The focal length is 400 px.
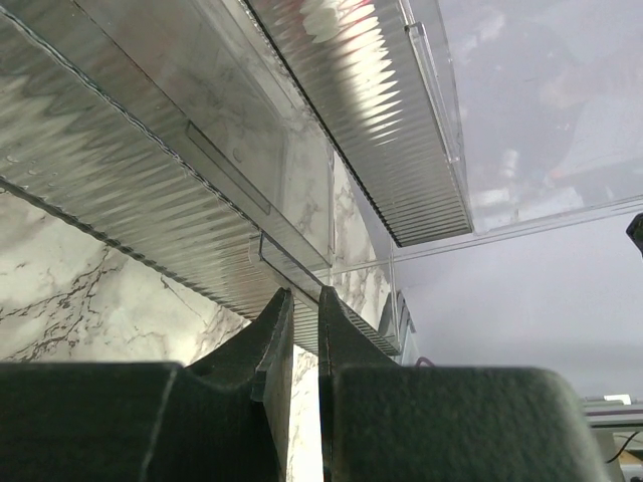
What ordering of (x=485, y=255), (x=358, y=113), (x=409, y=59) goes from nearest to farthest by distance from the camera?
(x=409, y=59) → (x=358, y=113) → (x=485, y=255)

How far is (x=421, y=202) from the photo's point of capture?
22.5cm

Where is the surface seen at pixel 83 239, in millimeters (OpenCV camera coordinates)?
(-111, -3, 179)

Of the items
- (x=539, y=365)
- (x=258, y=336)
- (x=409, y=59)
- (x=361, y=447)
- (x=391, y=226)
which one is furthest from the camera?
(x=539, y=365)

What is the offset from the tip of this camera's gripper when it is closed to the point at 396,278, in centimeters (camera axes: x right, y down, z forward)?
(12.8, 3.7, 52.3)

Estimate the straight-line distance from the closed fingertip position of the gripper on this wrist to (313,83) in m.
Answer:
0.086

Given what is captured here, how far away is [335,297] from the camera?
129 mm

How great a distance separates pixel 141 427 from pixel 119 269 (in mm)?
185

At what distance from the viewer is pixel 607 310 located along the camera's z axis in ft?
1.964

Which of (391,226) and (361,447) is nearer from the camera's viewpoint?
(361,447)

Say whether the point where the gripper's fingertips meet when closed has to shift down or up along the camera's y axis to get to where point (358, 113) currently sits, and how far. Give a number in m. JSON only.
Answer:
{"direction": "up", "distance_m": 0.077}

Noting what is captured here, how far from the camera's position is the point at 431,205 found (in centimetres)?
22.8

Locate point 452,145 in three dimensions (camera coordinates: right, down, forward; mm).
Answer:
(61, -48, 186)

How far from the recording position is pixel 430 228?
0.819 feet

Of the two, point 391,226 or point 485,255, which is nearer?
point 391,226

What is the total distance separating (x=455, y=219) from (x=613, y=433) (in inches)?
27.37

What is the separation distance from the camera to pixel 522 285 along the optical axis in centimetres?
61.9

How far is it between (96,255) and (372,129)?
14.2 cm

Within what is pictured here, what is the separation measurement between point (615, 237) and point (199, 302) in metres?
0.581

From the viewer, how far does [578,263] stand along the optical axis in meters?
0.580

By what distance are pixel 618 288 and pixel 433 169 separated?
0.547m

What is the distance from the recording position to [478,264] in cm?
62.3

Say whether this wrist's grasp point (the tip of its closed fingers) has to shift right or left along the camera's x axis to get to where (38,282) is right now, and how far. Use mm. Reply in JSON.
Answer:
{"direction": "left", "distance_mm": 109}

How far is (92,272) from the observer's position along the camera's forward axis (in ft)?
0.591

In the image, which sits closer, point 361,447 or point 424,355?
point 361,447

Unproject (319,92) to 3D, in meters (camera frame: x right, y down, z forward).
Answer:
(-0.002, -0.064, 0.165)

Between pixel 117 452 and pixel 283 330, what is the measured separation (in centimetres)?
7.2
